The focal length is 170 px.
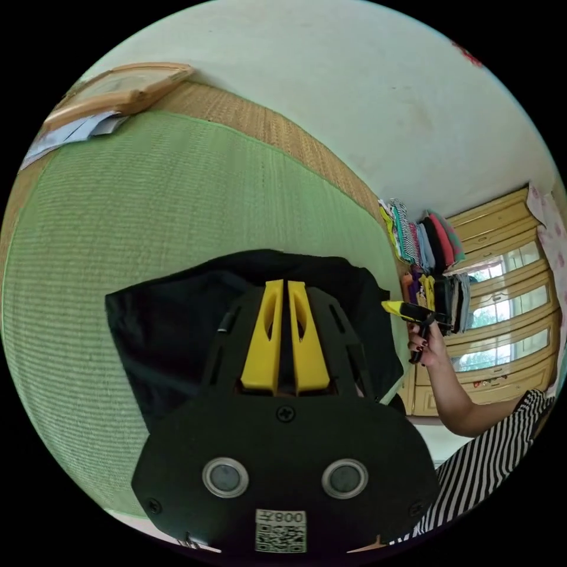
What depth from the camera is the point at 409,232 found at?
0.880 metres

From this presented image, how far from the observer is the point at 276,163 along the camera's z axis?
38.5 cm

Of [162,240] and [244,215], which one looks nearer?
[162,240]

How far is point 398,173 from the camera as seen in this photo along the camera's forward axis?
2.620 feet

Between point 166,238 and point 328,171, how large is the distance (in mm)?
654

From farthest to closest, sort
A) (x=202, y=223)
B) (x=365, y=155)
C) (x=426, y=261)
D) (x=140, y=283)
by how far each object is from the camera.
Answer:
1. (x=426, y=261)
2. (x=365, y=155)
3. (x=202, y=223)
4. (x=140, y=283)

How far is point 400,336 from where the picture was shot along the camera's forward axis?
2.171 feet

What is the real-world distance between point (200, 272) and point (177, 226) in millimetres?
86

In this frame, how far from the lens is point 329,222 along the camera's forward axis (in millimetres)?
464

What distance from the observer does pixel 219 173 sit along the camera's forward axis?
0.893 feet

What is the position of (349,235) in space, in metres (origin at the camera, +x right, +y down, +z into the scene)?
(0.213, -0.180, 0.526)

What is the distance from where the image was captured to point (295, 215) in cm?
37.6

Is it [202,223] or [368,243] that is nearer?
[202,223]

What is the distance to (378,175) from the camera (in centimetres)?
84.0

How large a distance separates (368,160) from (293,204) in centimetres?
79.7

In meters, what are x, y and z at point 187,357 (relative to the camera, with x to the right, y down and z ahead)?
(-0.120, 0.083, 0.171)

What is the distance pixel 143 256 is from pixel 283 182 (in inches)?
14.18

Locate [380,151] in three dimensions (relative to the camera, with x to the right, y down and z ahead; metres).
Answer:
(0.528, -0.774, 0.660)

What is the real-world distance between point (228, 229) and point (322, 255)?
23.3 cm

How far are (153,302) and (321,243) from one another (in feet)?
1.231

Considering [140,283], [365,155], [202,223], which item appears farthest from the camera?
[365,155]

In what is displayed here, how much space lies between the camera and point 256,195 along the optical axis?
0.316m

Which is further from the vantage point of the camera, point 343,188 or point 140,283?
point 343,188
